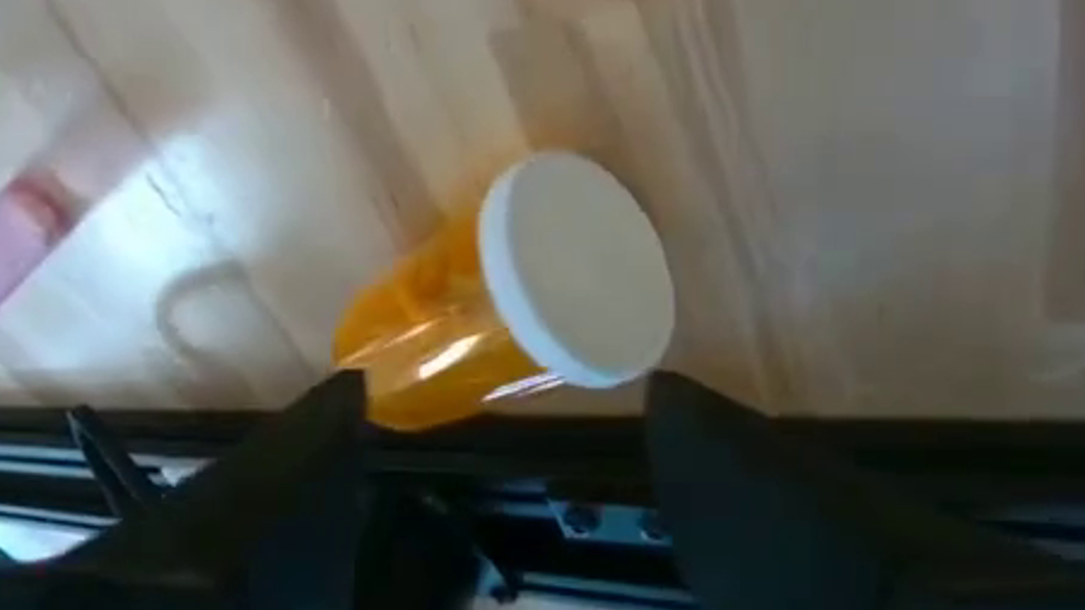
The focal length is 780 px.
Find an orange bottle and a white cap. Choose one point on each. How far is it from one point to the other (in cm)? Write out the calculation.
Orange bottle: at (519, 309), depth ≈ 13.8 cm
White cap: at (572, 259), depth ≈ 14.9 cm
Gap in the image plane ≈ 1.4 cm
Depth gap = 14.9 - 13.8 = 1.1 cm
Straight-line distance = sqrt(gap in the image plane^2 + depth gap^2) = sqrt(1.4^2 + 1.1^2) = 1.8 cm
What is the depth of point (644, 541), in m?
0.21
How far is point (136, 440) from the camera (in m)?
0.29
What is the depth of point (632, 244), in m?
0.16
